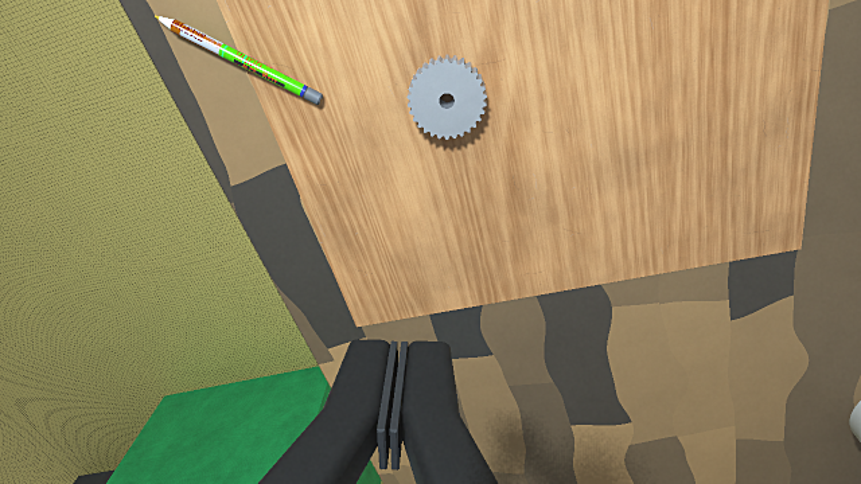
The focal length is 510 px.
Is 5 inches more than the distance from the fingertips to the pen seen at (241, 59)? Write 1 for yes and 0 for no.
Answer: 0
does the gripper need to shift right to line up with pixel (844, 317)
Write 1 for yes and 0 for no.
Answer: 1
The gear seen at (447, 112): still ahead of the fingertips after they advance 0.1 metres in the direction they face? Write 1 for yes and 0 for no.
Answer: 1
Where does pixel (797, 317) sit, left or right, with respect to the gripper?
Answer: right
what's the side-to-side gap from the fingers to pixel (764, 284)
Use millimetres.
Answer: right by 257 millimetres
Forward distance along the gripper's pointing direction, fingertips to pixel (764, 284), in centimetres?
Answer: ~24.5 centimetres
